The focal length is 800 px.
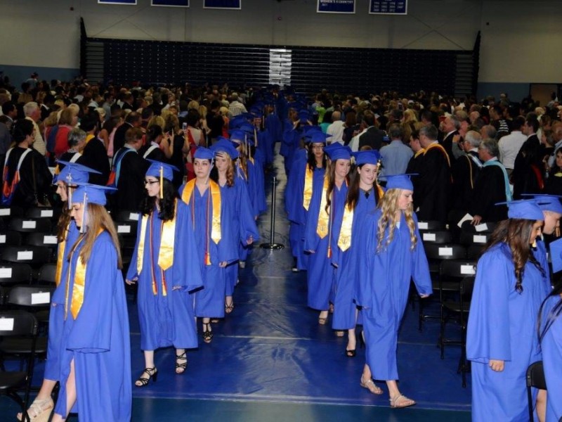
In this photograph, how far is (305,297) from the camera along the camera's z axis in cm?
956

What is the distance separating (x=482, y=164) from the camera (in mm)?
9719

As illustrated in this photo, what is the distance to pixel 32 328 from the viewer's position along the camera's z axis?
5723 mm

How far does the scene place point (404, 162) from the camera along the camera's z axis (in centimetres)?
1091

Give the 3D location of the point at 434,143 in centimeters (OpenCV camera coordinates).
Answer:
(192, -84, 1007)

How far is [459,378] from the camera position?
7.14 meters

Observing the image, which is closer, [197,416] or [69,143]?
[197,416]

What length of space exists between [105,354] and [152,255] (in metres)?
1.32

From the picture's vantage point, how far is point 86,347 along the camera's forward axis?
5102mm

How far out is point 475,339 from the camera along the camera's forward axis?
201 inches

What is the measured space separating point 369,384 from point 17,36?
2636cm

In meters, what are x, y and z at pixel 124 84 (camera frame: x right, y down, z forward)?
(-5.73, -4.65, 29.50)

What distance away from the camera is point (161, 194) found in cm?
645

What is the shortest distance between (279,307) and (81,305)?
13.7 ft

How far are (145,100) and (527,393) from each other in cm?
1097

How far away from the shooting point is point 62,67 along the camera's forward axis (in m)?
29.9

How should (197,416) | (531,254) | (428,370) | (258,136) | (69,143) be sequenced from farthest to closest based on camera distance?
(258,136)
(69,143)
(428,370)
(197,416)
(531,254)

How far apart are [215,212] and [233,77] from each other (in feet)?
75.2

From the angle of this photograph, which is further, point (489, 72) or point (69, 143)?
point (489, 72)

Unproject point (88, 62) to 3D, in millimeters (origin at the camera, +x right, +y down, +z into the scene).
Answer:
(-7185, -5510, 29969)

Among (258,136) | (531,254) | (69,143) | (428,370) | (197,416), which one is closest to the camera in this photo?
(531,254)

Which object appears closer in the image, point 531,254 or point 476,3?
point 531,254

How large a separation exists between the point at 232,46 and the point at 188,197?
23.2 meters
